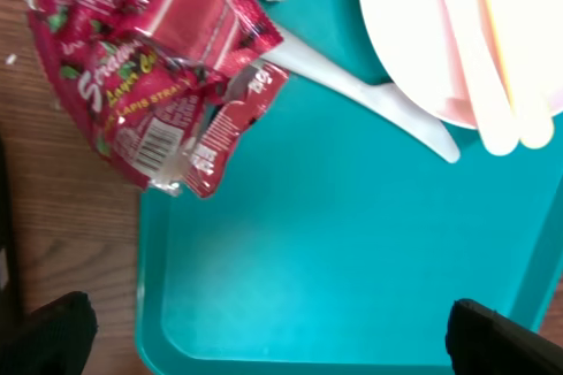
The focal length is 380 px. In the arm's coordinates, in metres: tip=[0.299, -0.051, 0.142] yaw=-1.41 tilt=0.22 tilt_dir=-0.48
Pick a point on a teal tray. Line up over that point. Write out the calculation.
Teal tray: at (307, 270)
Going straight down, the gripper lands at: (239, 169)
Gap right in the picture: about 0.047 m
Gap up in the picture: about -0.075 m
Picture right, in the arm's axes = (cos(yaw), sin(yaw)) = (cos(-1.41), sin(-1.41)) = (0.160, -0.987)
Picture up, in the arm's axes = (-sin(yaw), cos(yaw)) = (0.987, 0.160)
Move = gap right * picture right + gap up * picture up = 0.047 * (0.160, -0.987) + (-0.075) * (0.987, 0.160) = (-0.067, -0.058) m
Goal = tip + move = (0.299, -0.051) + (-0.067, -0.058) = (0.232, -0.109) m
Length of the move = sqrt((-0.067)^2 + (-0.058)^2) = 0.089 m
Lined up before moving (within 0.02 m)? 0.089 >= 0.02, so no
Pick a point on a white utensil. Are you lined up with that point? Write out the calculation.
White utensil: at (489, 99)
Going straight down, the gripper lands at: (239, 169)
Gap right in the picture: about 0.141 m
Gap up in the picture: about 0.045 m
Picture right, in the arm's axes = (cos(yaw), sin(yaw)) = (cos(-1.41), sin(-1.41)) = (0.160, -0.987)
Picture up, in the arm's axes = (-sin(yaw), cos(yaw)) = (0.987, 0.160)
Move = gap right * picture right + gap up * picture up = 0.141 * (0.160, -0.987) + 0.045 * (0.987, 0.160) = (0.067, -0.132) m
Goal = tip + move = (0.299, -0.051) + (0.067, -0.132) = (0.366, -0.183) m
Length of the move = sqrt(0.067^2 + (-0.132)^2) = 0.148 m
Lined up (within 0.02 m)? 0.148 >= 0.02, so no
